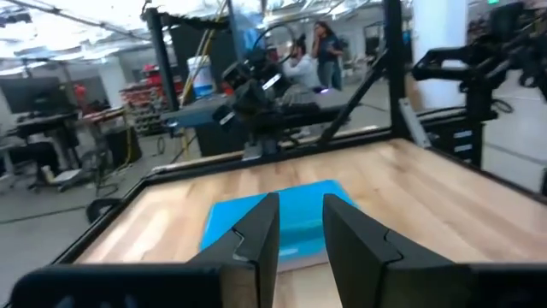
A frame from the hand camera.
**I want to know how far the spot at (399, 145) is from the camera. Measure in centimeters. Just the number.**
66.3

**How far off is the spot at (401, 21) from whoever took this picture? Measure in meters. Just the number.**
0.601

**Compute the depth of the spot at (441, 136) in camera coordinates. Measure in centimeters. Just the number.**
67.9

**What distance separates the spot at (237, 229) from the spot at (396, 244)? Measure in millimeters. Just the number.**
40

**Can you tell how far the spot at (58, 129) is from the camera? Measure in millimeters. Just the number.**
2774

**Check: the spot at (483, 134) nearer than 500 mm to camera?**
no

